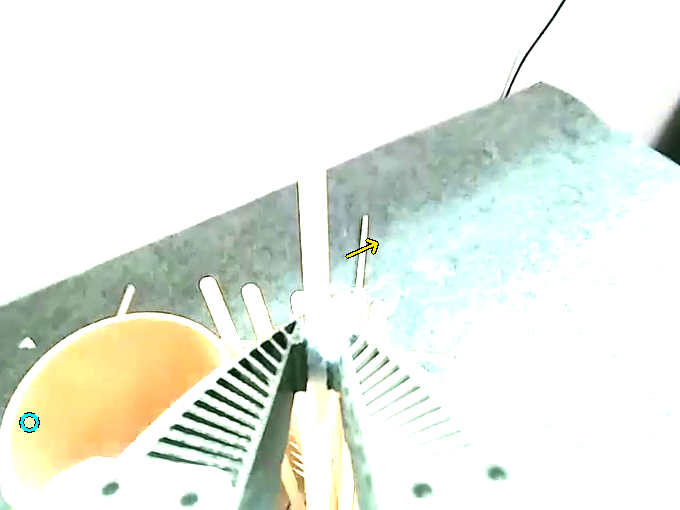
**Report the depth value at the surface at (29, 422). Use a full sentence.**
Judging by eye, the surface at (29, 422) is 160 mm from the camera.

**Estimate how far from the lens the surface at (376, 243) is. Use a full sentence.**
The distance from the camera to the surface at (376, 243) is 448 mm.

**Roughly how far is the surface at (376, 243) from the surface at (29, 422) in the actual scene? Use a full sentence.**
The surface at (376, 243) and the surface at (29, 422) are 326 mm apart.

